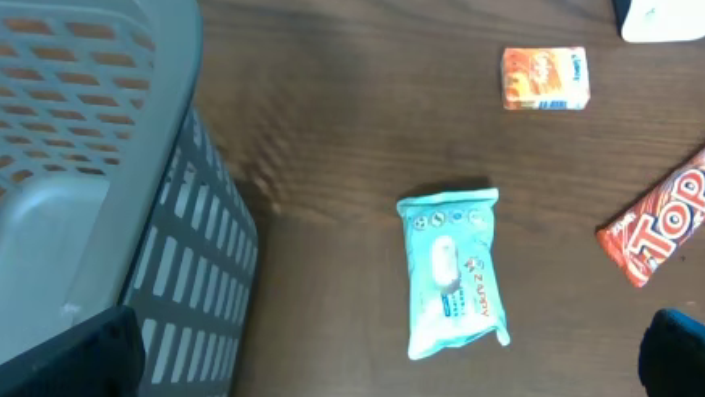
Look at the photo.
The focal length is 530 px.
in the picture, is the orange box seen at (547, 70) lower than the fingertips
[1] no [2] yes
[1] no
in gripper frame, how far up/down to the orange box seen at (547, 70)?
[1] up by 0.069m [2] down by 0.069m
[2] down by 0.069m
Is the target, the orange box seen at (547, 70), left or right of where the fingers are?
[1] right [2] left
[1] right
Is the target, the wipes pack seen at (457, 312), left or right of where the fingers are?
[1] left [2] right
[2] right
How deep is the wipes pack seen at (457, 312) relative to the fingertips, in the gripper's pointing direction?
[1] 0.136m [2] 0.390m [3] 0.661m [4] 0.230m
[4] 0.230m
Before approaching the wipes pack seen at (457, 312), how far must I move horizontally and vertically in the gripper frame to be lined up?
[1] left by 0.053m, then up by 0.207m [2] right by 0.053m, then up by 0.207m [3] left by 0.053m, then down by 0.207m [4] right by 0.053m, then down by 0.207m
[4] right by 0.053m, then down by 0.207m
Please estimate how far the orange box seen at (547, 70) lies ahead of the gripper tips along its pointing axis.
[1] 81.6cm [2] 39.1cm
[2] 39.1cm
